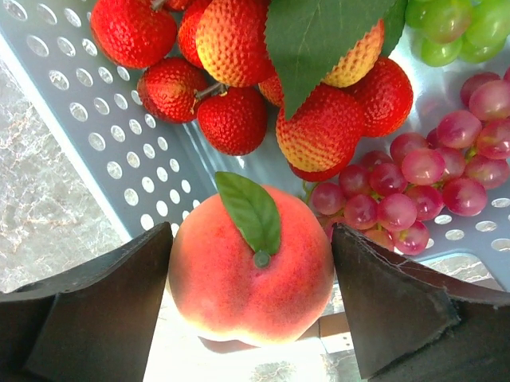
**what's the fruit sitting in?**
It's in a grey basket or tray with rows of round holes.

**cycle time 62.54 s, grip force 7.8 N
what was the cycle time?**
62.54 s

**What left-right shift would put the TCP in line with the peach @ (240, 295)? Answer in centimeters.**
Left by 0.4 centimeters.

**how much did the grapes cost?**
Can't tell the price of the grapes from a photo.

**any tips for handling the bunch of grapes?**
Lift gently by the stem, don't squeeze.

